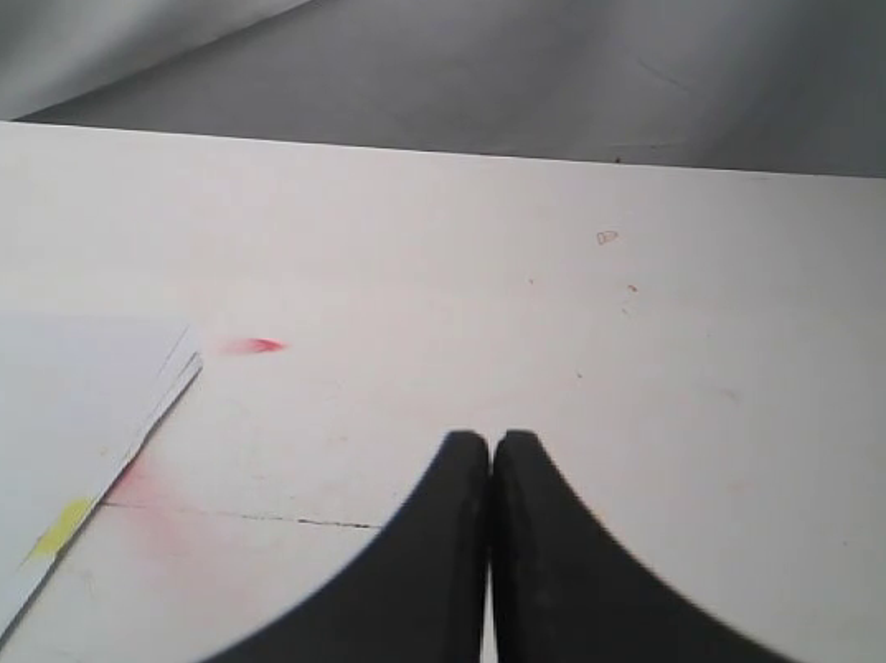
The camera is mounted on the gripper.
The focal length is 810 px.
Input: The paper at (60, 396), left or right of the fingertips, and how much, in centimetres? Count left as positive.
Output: 20.0
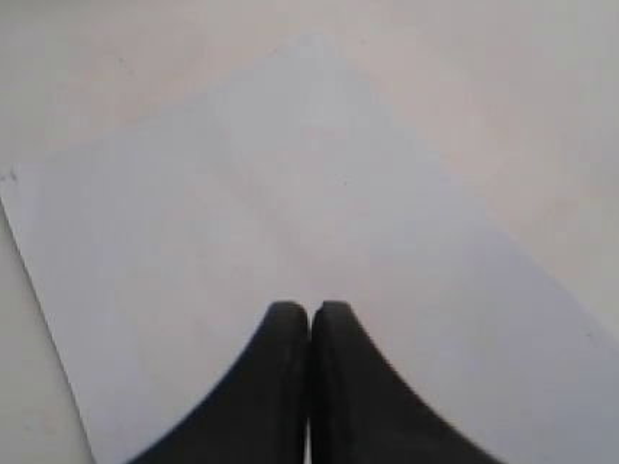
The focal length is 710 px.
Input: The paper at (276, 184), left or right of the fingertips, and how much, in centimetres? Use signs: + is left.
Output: 1.1
